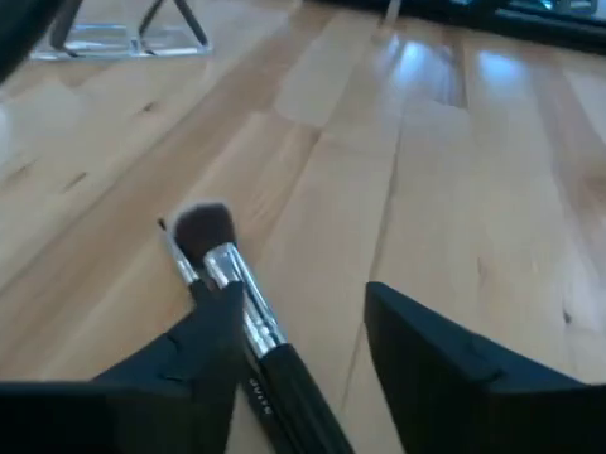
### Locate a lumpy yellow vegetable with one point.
No lumpy yellow vegetable in view, so I can't say.

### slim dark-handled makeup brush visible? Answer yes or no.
Yes.

